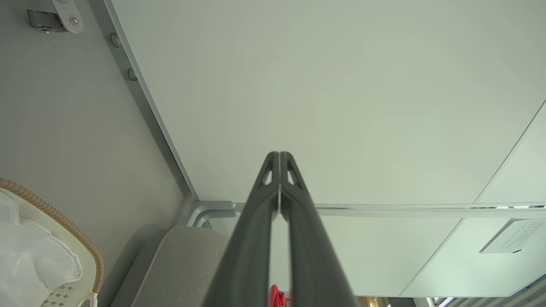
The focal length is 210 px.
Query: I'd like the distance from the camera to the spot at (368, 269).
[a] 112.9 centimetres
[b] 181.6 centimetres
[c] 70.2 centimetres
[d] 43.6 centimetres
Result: a
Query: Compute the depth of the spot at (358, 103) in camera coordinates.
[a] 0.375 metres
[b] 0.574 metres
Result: b
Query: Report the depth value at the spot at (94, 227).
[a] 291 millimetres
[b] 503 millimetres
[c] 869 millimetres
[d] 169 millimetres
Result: b
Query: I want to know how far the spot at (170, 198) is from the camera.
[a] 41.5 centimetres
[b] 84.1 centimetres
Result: b
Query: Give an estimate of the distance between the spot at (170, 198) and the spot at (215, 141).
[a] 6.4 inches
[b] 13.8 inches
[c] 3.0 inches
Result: b
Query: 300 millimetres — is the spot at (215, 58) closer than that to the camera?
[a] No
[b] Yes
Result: a
